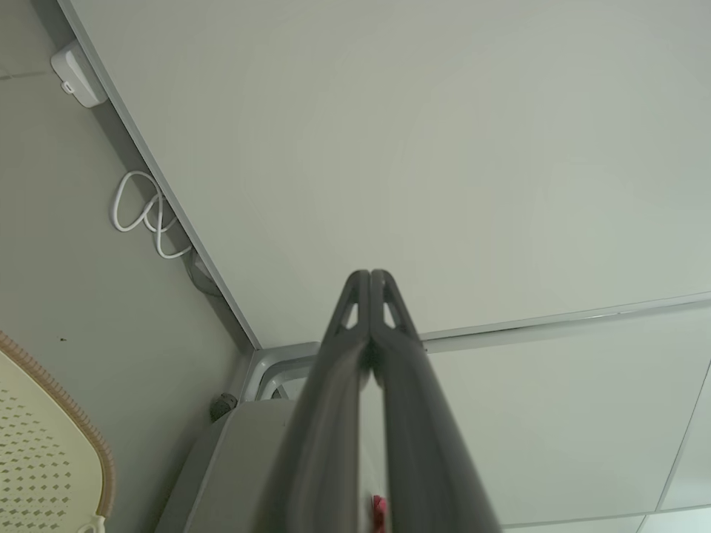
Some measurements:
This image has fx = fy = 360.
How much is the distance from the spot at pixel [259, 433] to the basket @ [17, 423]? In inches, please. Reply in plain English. Going straight from the spot at pixel [259, 433] to the basket @ [17, 423] covers 15.3in.
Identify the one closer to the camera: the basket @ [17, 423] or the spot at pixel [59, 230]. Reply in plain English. In this photo, of the basket @ [17, 423] and the spot at pixel [59, 230], the one closer to the camera is the basket @ [17, 423].
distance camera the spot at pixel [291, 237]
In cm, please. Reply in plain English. The distance between the lens and the spot at pixel [291, 237] is 75.6cm.
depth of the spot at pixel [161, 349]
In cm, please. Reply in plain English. The range from the camera to the spot at pixel [161, 349] is 73.7cm.
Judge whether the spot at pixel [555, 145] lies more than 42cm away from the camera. yep
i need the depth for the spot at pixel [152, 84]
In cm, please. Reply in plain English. In this image, the depth of the spot at pixel [152, 84] is roughly 61.2cm.
